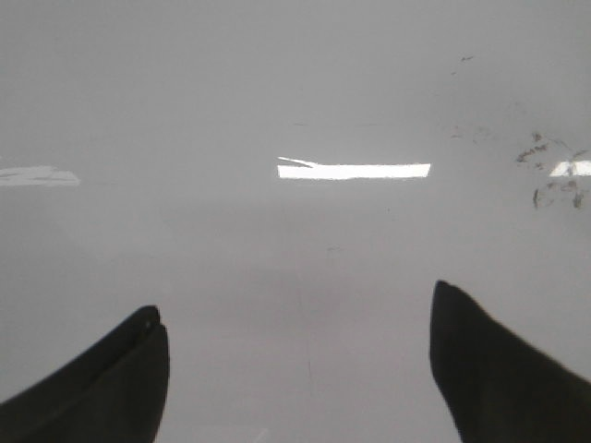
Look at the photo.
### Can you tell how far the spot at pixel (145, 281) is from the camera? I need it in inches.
It's about 14.8 in away.

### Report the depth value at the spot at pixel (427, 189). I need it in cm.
The camera is 36.1 cm from the spot at pixel (427, 189).

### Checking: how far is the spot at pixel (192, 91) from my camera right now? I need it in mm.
About 368 mm.

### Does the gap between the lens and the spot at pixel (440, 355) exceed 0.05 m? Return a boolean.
true

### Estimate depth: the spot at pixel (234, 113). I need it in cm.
The depth is 36.7 cm.

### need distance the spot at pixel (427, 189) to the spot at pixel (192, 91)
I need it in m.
0.203 m or so.

